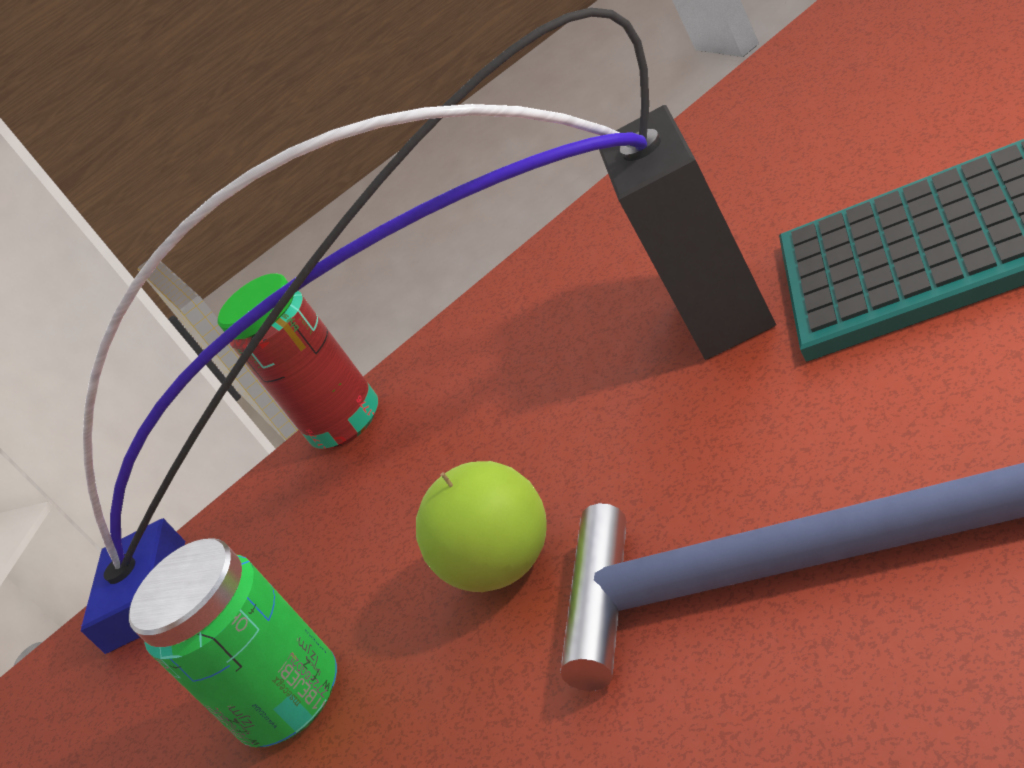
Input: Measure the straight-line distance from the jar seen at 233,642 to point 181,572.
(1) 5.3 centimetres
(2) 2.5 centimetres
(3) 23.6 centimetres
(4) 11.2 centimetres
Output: 1
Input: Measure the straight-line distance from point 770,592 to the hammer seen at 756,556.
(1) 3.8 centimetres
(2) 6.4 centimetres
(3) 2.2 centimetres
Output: 3
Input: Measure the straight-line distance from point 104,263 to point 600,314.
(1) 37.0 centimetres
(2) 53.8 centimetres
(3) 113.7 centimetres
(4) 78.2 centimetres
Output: 4
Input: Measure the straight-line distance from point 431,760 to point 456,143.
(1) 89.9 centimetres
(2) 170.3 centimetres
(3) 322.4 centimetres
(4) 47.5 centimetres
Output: 3
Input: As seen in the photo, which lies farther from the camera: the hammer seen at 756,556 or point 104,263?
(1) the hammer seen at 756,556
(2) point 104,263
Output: 2
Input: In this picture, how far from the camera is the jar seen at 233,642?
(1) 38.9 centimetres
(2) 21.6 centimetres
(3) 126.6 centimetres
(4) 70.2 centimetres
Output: 4
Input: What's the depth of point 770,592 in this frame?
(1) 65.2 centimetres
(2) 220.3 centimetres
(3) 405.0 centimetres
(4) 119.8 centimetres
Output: 1
